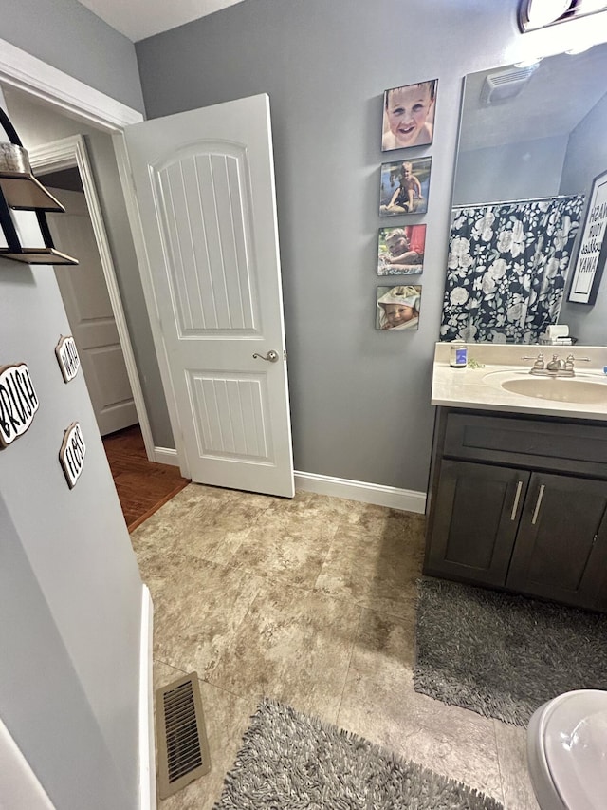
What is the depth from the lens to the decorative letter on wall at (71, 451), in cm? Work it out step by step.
Edges: (79, 423), (67, 484)
Physical span across the line of sight ≈ 15.2 cm
Span in pixels = √((79 − 67)² + (484 − 423)²) = 62 px
Focal length ≈ 330 px
Distance = focal length × physical span ÷ span in pixels = 330 × 15.2 ÷ 62 = 80.9 cm
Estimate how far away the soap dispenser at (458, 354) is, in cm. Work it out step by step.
Edges: (458, 340), (458, 368)
Physical span across the line of sight ≈ 13.3 cm
Span in pixels = 368 − 340 = 28 px
Distance = focal length × physical span ÷ span in pixels = 330 × 13.3 ÷ 28 = 156.8 cm
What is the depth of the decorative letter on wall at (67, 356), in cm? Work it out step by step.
Edges: (60, 336), (74, 378)
Physical span across the line of sight ≈ 12.1 cm
Span in pixels = √((74 − 60)² + (378 − 336)²) = 44 px
Distance = focal length × physical span ÷ span in pixels = 330 × 12.1 ÷ 44 = 90.8 cm
